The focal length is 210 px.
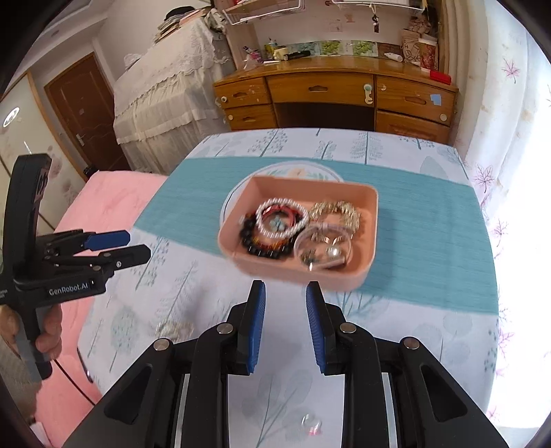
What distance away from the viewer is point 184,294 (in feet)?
0.858

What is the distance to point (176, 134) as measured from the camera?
47.07 inches

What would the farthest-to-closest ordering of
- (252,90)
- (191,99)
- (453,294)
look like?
1. (191,99)
2. (252,90)
3. (453,294)

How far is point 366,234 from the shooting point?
25.7 centimetres

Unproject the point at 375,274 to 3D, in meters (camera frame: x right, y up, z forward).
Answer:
(0.105, -0.043, 0.226)

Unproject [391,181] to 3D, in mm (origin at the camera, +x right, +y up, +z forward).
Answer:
(174, 91, 304)

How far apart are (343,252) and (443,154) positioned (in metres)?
0.329

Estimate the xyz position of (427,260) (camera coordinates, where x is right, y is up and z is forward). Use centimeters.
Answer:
(17.7, -2.9, 21.7)

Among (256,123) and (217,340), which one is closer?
(217,340)

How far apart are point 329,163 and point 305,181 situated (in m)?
0.112

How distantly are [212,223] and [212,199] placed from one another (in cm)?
6.1

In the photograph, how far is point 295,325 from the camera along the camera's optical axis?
0.213 m

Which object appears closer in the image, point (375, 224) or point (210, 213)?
point (375, 224)

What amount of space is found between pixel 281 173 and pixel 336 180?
99mm

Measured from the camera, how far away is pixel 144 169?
1750 millimetres

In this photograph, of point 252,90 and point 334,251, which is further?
point 252,90

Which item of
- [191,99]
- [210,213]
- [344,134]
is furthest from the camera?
[191,99]

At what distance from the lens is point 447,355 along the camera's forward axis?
0.148 metres

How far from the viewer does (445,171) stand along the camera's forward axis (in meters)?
0.293

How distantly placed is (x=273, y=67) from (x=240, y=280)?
1.089m

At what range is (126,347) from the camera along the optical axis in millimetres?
225

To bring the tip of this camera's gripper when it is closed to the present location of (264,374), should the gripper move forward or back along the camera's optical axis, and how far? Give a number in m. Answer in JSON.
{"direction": "forward", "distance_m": 0.057}

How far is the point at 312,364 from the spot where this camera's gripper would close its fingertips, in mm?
110

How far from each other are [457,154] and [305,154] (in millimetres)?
341

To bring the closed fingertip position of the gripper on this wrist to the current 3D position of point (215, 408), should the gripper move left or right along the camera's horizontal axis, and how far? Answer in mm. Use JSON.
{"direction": "left", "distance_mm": 20}

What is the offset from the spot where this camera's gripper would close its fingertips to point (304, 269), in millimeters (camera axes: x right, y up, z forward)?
(18, 6, 70)

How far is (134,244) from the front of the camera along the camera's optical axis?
0.350 meters
